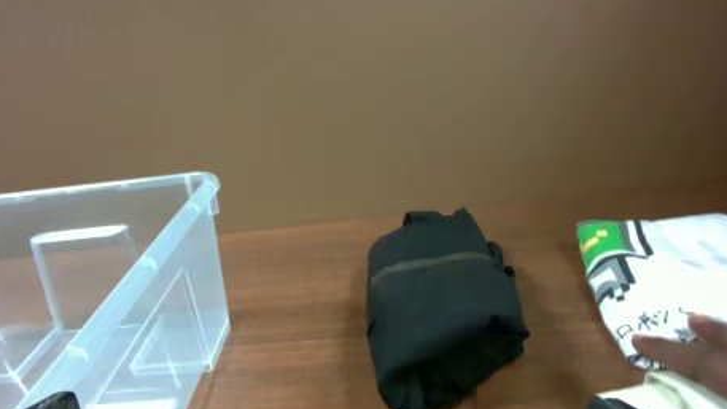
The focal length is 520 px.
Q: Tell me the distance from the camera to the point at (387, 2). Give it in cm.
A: 53.5 centimetres
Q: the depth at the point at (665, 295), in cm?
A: 37.6 centimetres
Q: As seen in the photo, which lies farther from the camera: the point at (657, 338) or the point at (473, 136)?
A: the point at (473, 136)
